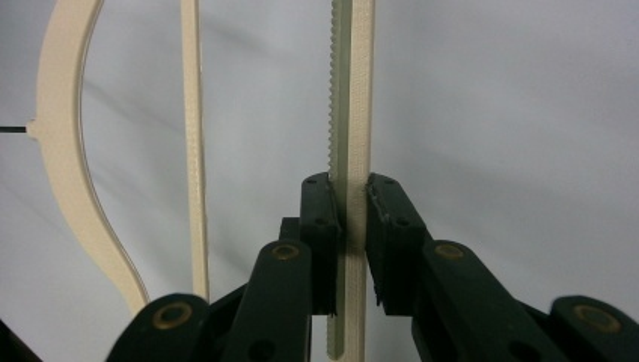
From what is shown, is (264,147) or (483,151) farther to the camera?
(264,147)

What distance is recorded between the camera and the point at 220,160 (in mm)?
162

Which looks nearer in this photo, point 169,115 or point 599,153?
point 599,153

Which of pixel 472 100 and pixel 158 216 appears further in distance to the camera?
pixel 158 216

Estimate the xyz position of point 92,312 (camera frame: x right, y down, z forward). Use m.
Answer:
(-0.133, 0.078, 0.191)

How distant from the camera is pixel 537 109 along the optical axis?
0.122 m

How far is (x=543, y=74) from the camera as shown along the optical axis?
121mm

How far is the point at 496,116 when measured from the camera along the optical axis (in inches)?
4.97

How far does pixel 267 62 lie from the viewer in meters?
0.152

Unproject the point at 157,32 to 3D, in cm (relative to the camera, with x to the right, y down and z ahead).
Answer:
(-8.4, -7.7, 16.9)

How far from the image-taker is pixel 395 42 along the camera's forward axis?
136 millimetres

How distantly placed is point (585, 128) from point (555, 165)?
1.6 centimetres

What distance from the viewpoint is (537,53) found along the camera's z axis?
12.1 centimetres

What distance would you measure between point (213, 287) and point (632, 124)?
187 millimetres

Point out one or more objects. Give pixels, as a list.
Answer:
- ridged bar (347,113)

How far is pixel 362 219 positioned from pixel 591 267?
0.093m

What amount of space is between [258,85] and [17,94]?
164 mm

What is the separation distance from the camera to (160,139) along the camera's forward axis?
172mm
